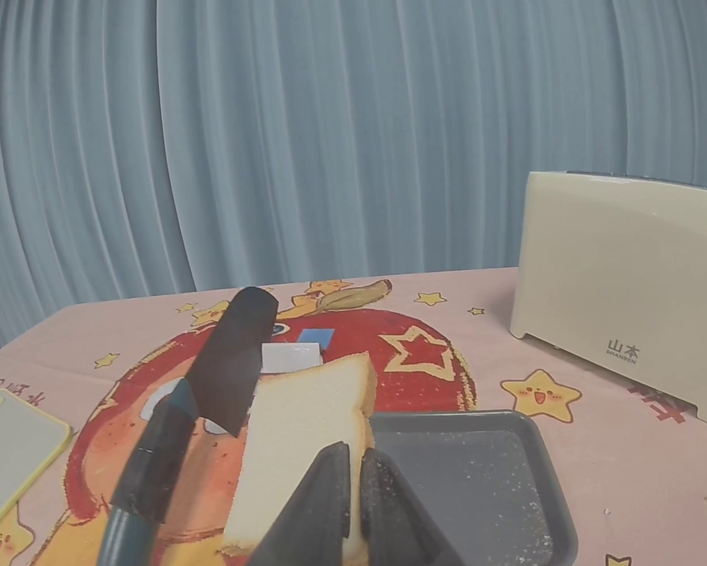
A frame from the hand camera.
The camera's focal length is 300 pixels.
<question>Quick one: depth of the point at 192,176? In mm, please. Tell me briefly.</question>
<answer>About 914 mm.</answer>
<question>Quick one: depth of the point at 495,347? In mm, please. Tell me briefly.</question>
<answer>About 260 mm.</answer>
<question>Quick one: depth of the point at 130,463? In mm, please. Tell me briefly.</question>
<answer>About 109 mm.</answer>
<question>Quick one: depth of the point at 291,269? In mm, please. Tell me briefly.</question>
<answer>About 1041 mm.</answer>
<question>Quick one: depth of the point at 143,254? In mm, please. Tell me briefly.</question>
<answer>About 1037 mm.</answer>
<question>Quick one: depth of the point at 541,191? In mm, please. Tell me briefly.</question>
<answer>About 215 mm.</answer>
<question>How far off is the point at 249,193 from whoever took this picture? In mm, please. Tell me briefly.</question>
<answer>Approximately 954 mm.</answer>
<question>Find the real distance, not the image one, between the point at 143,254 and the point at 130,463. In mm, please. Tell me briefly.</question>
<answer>1201 mm or so.</answer>
